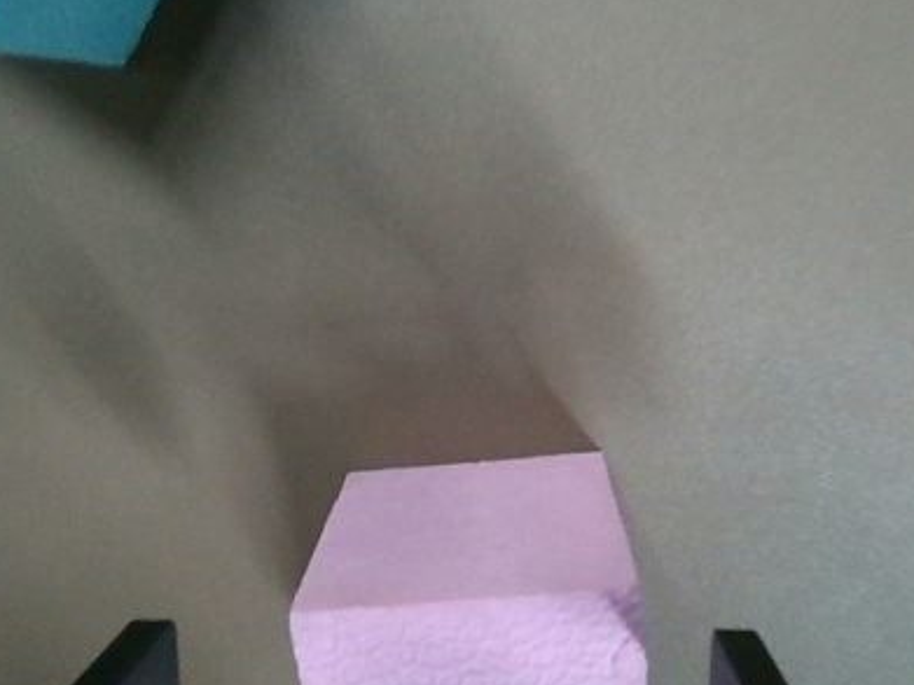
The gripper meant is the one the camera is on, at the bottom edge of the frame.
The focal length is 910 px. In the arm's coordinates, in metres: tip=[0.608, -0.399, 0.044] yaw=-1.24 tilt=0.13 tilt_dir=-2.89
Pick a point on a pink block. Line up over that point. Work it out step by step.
Pink block: at (466, 609)
Going straight down, the gripper lands at: (446, 675)
Offset right in the picture ≈ 0.005 m
Offset up in the picture ≈ 0.020 m
Picture right, in the arm's axes = (cos(yaw), sin(yaw)) = (cos(-1.24), sin(-1.24)) = (0.325, -0.946)
Picture up, in the arm's axes = (-sin(yaw), cos(yaw)) = (0.946, 0.325)
Move = offset right * picture right + offset up * picture up = 0.005 * (0.325, -0.946) + 0.020 * (0.946, 0.325) = (0.021, 0.002) m
Goal = tip + move = (0.608, -0.399) + (0.021, 0.002) = (0.629, -0.397) m
Length of the move = sqrt(0.021^2 + 0.002^2) = 0.021 m
Lined up before moving (within 0.02 m)? 0.021 >= 0.02, so no
